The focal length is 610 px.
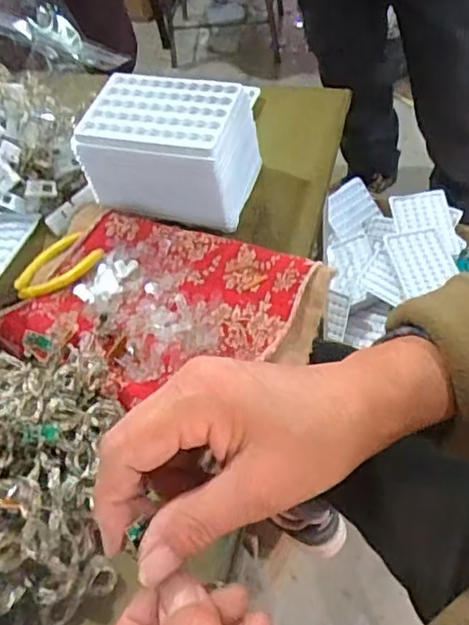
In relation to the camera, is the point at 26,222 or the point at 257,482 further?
the point at 26,222

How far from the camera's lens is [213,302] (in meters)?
0.459

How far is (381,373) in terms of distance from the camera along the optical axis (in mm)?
269

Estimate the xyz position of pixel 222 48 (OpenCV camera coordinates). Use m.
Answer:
(-0.036, -0.823, 1.872)

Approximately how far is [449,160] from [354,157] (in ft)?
0.994

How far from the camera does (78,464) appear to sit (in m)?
0.393

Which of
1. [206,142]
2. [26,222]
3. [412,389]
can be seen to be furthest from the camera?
[26,222]

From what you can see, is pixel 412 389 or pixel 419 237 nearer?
pixel 412 389

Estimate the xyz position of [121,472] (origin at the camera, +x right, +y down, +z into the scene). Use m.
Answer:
(-0.044, 0.062, 0.239)

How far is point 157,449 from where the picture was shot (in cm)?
23.7

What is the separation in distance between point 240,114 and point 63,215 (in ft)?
0.586

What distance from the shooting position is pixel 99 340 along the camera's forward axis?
17.61 inches

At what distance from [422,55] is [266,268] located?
701 millimetres

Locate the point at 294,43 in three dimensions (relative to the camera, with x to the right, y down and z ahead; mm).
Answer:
(195, -870, 1936)

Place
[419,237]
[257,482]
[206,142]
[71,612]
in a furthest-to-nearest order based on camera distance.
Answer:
[419,237] > [206,142] > [71,612] > [257,482]

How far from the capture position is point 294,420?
0.246 meters

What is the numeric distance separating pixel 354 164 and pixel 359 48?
1.014ft

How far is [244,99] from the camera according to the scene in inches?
19.50

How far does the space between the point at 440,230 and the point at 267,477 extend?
829mm

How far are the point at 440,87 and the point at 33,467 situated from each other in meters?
0.936

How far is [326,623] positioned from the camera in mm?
948

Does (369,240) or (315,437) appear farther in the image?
(369,240)

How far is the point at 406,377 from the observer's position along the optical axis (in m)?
0.267
